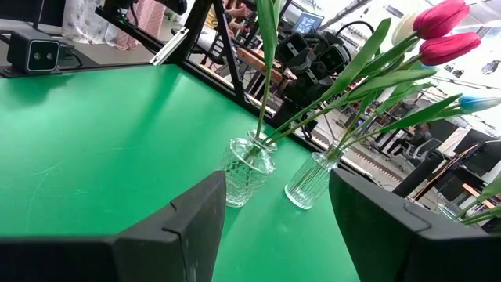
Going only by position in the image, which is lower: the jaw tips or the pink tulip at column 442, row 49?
the jaw tips
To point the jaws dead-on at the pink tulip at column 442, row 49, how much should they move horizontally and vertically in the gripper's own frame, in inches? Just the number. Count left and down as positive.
(-7.1, -2.0)
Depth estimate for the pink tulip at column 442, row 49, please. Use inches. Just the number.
9.8
